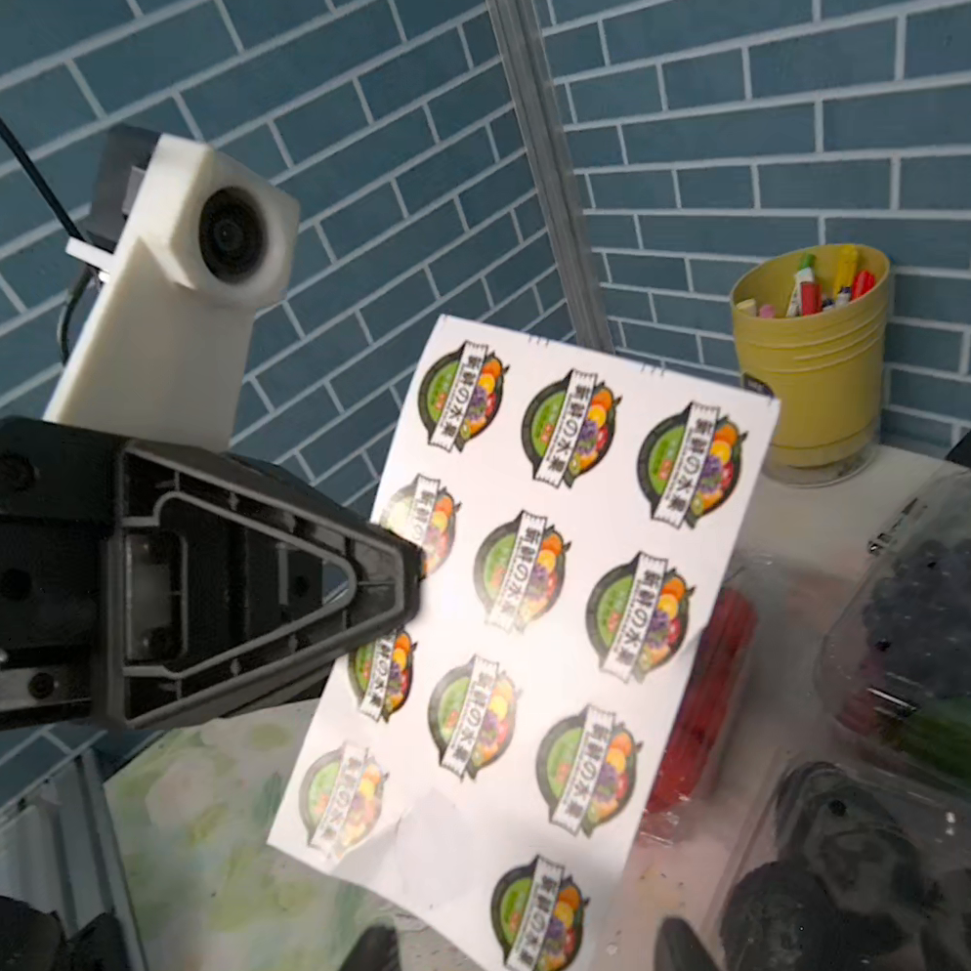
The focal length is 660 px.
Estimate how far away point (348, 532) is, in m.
0.15
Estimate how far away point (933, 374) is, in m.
0.56
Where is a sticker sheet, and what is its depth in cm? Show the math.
Position in the image: (572, 466)
Edge pixels: (419, 915), (609, 357)
Size in the image = √((609 - 419)² + (915 - 357)²) = 589 px
Physical size ≈ 11.8 cm
Distance = focal length · physical size / size in the image = 660 · 11.8 / 589 = 13.2 cm
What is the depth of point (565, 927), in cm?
12.9
